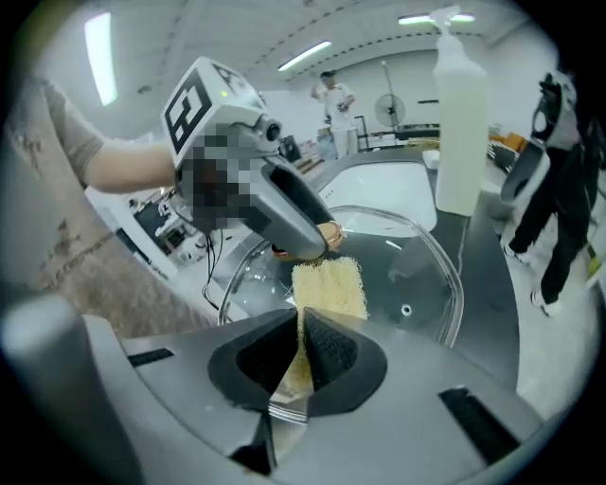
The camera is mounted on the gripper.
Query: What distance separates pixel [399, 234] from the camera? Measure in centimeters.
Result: 18.3 cm
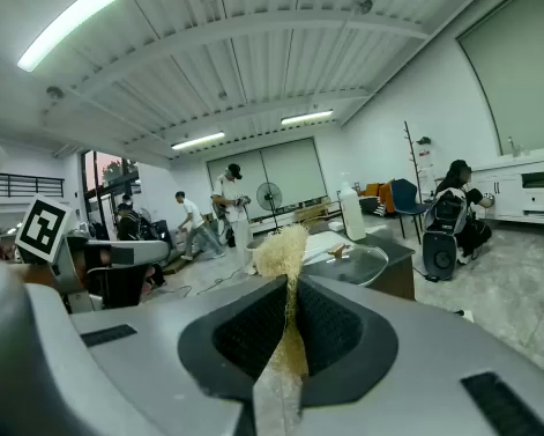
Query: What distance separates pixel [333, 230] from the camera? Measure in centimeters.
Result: 104.7 cm
